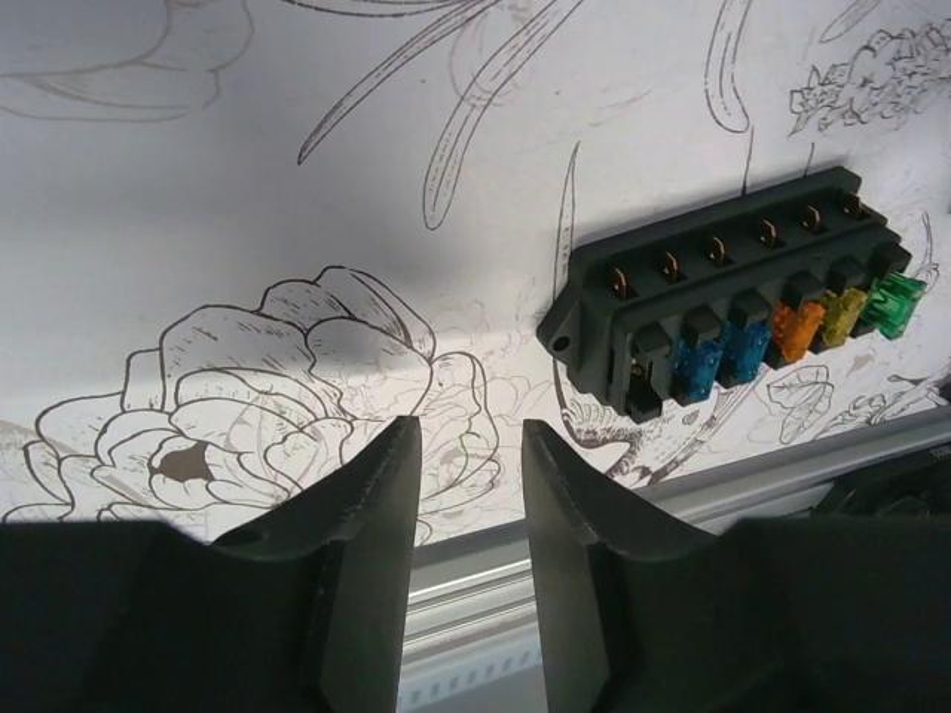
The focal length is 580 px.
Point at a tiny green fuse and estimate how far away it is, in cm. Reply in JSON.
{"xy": [896, 293], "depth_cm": 16.4}
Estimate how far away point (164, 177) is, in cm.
11.0
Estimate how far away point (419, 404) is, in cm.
17.6
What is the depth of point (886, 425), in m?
0.33
